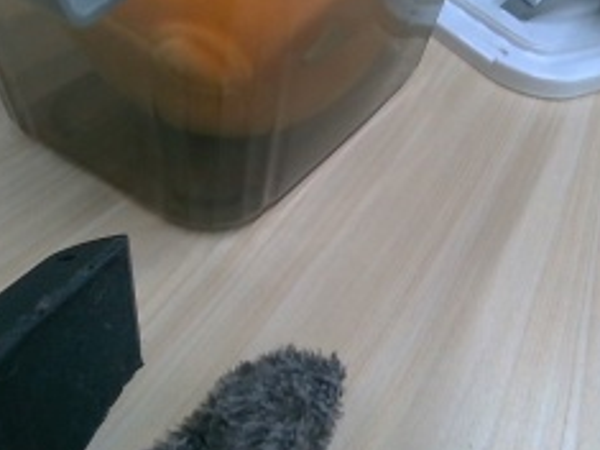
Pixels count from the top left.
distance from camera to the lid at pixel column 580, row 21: 37.6 cm.
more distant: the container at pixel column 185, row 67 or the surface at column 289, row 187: The surface at column 289, row 187.
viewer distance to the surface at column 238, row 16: 14.9 cm.
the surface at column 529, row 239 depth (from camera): 23.6 cm.
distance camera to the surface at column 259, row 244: 21.7 cm.
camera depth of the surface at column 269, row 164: 20.8 cm.
